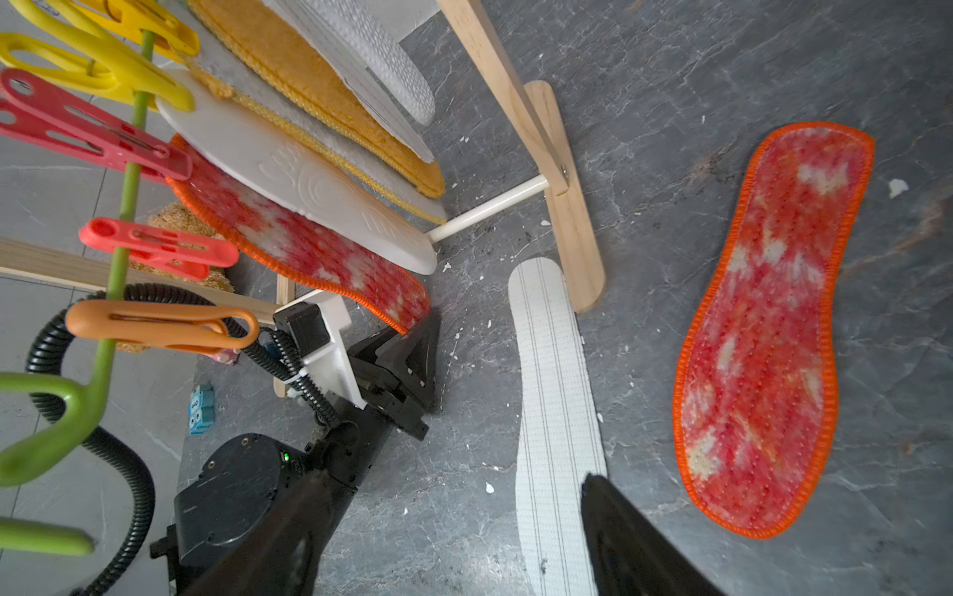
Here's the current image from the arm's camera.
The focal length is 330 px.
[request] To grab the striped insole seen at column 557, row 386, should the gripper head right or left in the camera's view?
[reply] Right
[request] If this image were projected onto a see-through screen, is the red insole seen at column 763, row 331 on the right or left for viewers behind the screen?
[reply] Left
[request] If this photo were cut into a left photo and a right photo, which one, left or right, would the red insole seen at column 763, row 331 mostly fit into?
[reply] Right
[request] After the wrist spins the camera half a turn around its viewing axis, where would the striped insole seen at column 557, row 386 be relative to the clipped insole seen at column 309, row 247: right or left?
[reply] Left
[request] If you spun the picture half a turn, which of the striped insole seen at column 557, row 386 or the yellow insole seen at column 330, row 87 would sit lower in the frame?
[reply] The yellow insole
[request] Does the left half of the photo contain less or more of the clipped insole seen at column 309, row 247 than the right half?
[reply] More
